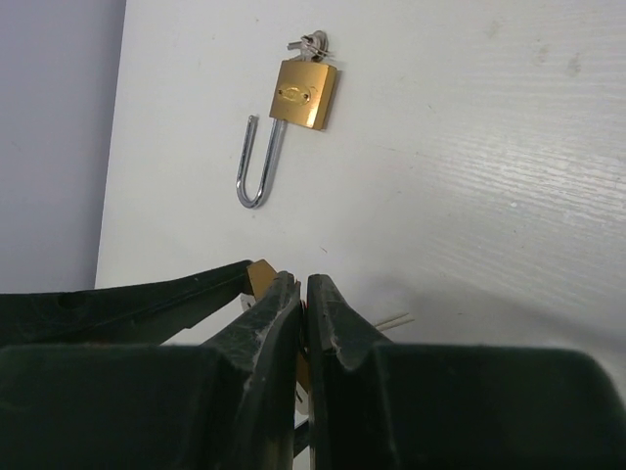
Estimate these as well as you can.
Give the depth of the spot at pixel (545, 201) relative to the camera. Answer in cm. 18.3
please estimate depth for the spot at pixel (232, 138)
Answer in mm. 372
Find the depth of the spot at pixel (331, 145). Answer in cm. 28.2
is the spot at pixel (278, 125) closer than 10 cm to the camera Nope.
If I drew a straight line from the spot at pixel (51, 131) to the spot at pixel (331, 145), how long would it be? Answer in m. 0.528
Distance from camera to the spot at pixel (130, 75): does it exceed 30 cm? Yep.
